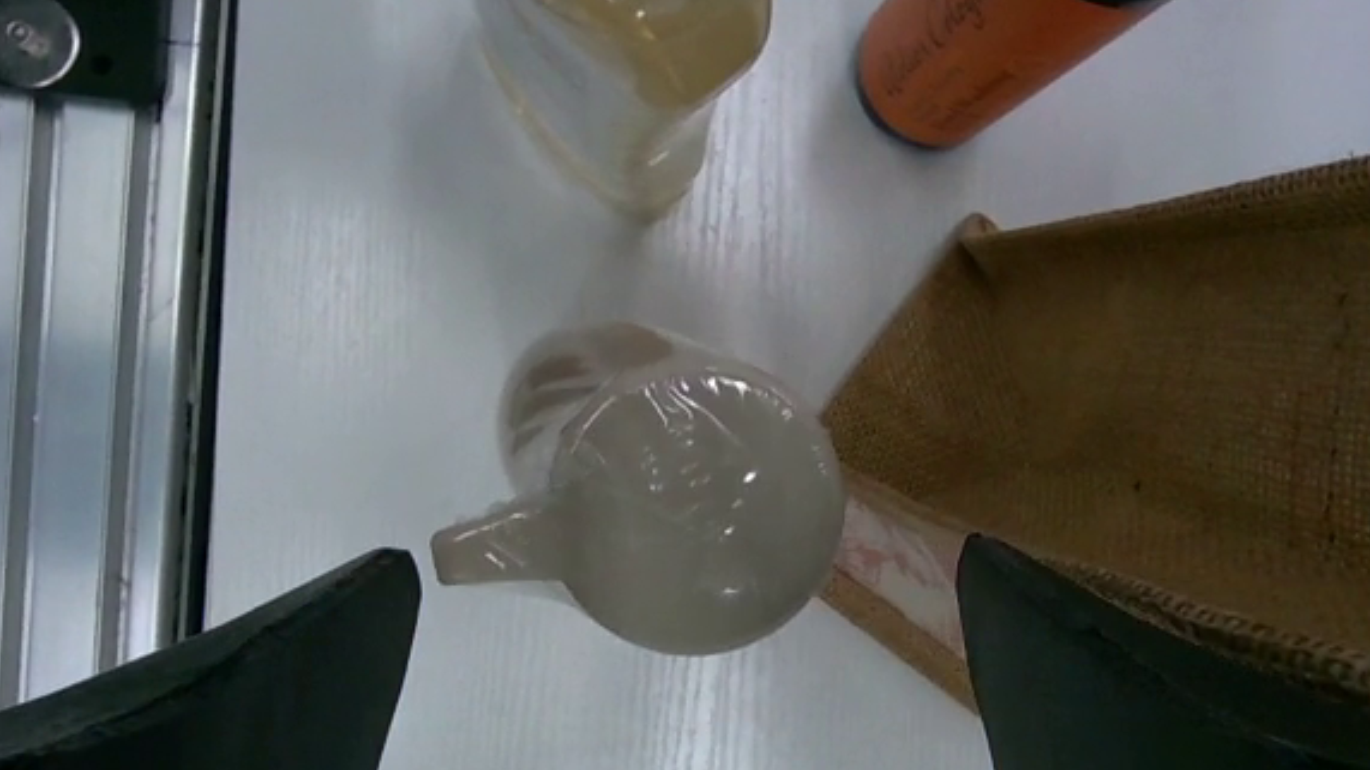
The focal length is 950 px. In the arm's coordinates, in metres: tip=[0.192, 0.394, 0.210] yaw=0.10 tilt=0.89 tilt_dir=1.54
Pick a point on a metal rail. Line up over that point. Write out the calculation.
Metal rail: pixel (68, 339)
Where the gripper would land: (686, 563)
Error right in the image ≈ -0.177 m
Error up in the image ≈ 0.056 m
Image right, in the arm's axes = (cos(yaw), sin(yaw)) = (cos(0.10), sin(0.10)) = (0.995, 0.100)
Image up, in the arm's axes = (-sin(yaw), cos(yaw)) = (-0.100, 0.995)
Move = error right × image right + error up × image up = -0.177 × (0.995, 0.100) + 0.056 × (-0.100, 0.995) = (-0.182, 0.038) m
Target = tip + move = (0.192, 0.394) + (-0.182, 0.038) = (0.010, 0.432) m
Length of the move = √((-0.182)² + 0.038²) = 0.186 m
Lined up before the move (within 0.02 m)? 0.186 ≥ 0.02, so no
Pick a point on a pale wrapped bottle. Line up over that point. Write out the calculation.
Pale wrapped bottle: pixel (696, 488)
Where the gripper would land: (686, 563)
Error right in the image ≈ 0.002 m
Error up in the image ≈ 0.012 m
Image right, in the arm's axes = (cos(yaw), sin(yaw)) = (cos(0.10), sin(0.10)) = (0.995, 0.100)
Image up, in the arm's axes = (-sin(yaw), cos(yaw)) = (-0.100, 0.995)
Move = error right × image right + error up × image up = 0.002 × (0.995, 0.100) + 0.012 × (-0.100, 0.995) = (0.001, 0.012) m
Target = tip + move = (0.192, 0.394) + (0.001, 0.012) = (0.193, 0.406) m
Length of the move = √(0.001² + 0.012²) = 0.012 m
Lined up before the move (within 0.02 m)? 0.012 < 0.02, so yes
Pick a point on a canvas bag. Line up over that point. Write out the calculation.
Canvas bag: pixel (1196, 411)
Where the gripper would land: (686, 563)
Error right in the image ≈ 0.116 m
Error up in the image ≈ 0.024 m
Image right, in the arm's axes = (cos(yaw), sin(yaw)) = (cos(0.10), sin(0.10)) = (0.995, 0.100)
Image up, in the arm's axes = (-sin(yaw), cos(yaw)) = (-0.100, 0.995)
Move = error right × image right + error up × image up = 0.116 × (0.995, 0.100) + 0.024 × (-0.100, 0.995) = (0.113, 0.035) m
Target = tip + move = (0.192, 0.394) + (0.113, 0.035) = (0.305, 0.429) m
Length of the move = √(0.113² + 0.035²) = 0.118 m
Lined up before the move (within 0.02 m)? 0.118 ≥ 0.02, so no
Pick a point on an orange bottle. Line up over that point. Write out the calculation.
Orange bottle: pixel (980, 27)
Where the gripper would land: (686, 563)
Error right in the image ≈ 0.088 m
Error up in the image ≈ 0.125 m
Image right, in the arm's axes = (cos(yaw), sin(yaw)) = (cos(0.10), sin(0.10)) = (0.995, 0.100)
Image up, in the arm's axes = (-sin(yaw), cos(yaw)) = (-0.100, 0.995)
Move = error right × image right + error up × image up = 0.088 × (0.995, 0.100) + 0.125 × (-0.100, 0.995) = (0.075, 0.133) m
Target = tip + move = (0.192, 0.394) + (0.075, 0.133) = (0.267, 0.527) m
Length of the move = √(0.075² + 0.133²) = 0.153 m
Lined up before the move (within 0.02 m)? 0.153 ≥ 0.02, so no
